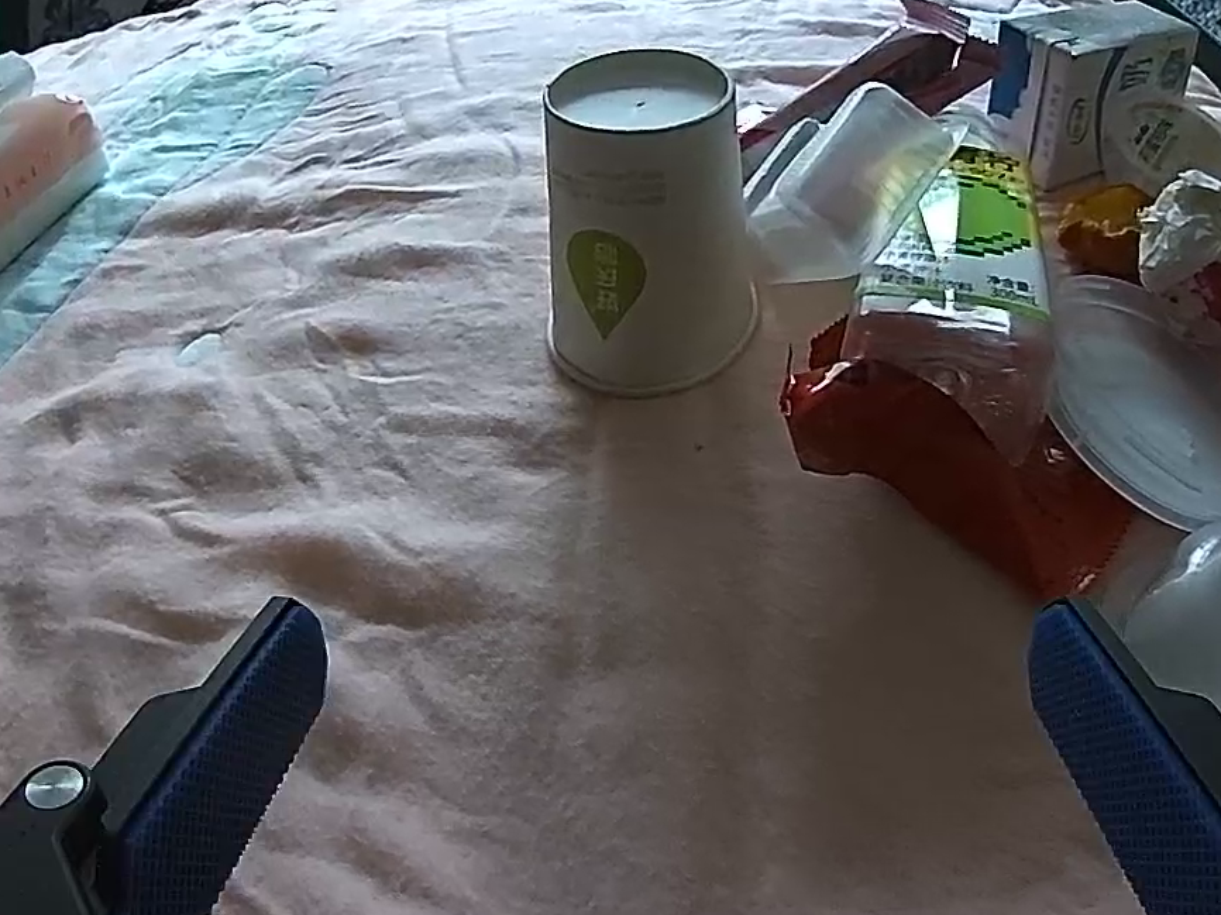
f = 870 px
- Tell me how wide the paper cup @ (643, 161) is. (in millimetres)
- ~55 mm.
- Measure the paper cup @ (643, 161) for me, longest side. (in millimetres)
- ~101 mm.
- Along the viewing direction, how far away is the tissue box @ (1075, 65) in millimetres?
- ~299 mm.
